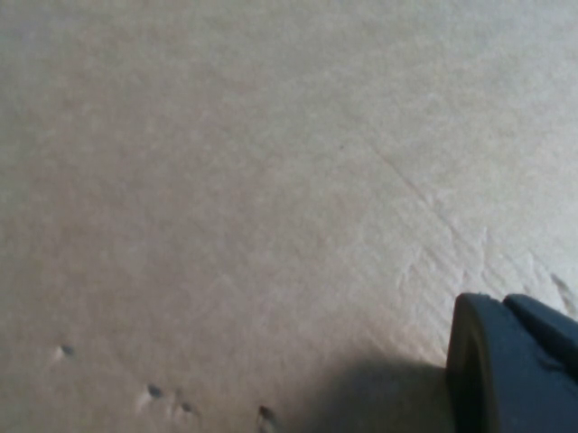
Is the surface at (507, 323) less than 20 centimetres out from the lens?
Yep
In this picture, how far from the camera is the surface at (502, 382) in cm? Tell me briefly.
It's roughly 8.3 centimetres from the lens.
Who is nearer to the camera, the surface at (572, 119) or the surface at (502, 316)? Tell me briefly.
It's the surface at (502, 316).
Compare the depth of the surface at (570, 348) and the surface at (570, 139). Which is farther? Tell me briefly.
I think the surface at (570, 139).
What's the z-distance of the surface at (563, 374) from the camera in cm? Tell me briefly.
Roughly 8.6 centimetres.
